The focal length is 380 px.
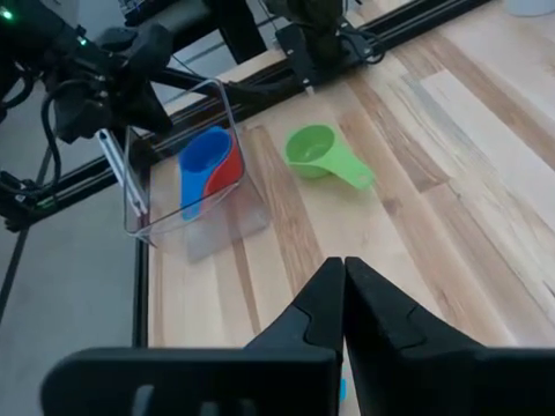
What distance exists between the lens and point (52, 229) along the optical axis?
7.525 feet

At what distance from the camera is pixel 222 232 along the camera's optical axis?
0.493m

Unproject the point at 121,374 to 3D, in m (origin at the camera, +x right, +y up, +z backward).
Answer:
(-0.014, -0.015, -0.035)

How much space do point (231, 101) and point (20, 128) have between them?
12.050 feet

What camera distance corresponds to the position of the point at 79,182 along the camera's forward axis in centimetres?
72.7

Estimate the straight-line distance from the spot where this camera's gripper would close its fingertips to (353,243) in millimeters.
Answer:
322

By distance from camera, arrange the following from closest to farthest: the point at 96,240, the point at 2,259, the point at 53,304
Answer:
the point at 53,304
the point at 96,240
the point at 2,259

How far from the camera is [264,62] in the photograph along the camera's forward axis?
73.3 cm

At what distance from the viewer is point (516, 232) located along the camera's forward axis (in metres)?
0.350

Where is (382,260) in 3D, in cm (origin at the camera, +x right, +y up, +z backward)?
(11.3, -5.7, -39.4)

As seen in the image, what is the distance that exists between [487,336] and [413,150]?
24.2 centimetres

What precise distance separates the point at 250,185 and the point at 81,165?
0.450 metres

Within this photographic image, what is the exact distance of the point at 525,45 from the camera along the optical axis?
1.602ft

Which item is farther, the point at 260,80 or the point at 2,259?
the point at 2,259

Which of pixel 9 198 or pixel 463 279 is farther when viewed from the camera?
pixel 9 198

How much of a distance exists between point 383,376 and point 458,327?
0.309m

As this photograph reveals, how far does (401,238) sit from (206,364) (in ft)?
1.286

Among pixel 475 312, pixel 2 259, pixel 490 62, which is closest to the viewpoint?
pixel 475 312

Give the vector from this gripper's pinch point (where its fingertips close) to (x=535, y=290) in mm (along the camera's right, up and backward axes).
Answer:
(213, -55, -206)

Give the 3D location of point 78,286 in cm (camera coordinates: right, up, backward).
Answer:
(-97.5, -38.3, -190.0)

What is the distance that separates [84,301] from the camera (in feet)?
5.947

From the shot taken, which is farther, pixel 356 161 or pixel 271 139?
pixel 271 139

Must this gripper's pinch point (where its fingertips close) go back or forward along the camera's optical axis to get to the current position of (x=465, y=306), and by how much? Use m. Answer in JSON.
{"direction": "forward", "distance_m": 0.224}

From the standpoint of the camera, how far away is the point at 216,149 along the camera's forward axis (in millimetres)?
539

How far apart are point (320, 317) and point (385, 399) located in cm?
1.8

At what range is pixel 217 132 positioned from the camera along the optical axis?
0.534 metres

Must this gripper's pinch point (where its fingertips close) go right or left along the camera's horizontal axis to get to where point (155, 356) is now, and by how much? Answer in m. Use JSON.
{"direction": "left", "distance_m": 0.031}
